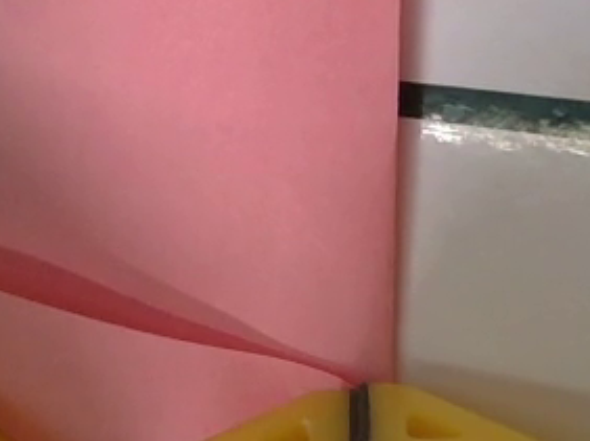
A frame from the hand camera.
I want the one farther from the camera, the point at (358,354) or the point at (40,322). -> the point at (40,322)
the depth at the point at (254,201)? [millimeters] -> 103 mm
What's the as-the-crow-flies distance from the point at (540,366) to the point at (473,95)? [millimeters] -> 30 mm
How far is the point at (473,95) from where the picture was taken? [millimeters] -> 89 mm
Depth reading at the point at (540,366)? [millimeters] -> 89 mm
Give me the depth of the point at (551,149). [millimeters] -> 85 mm
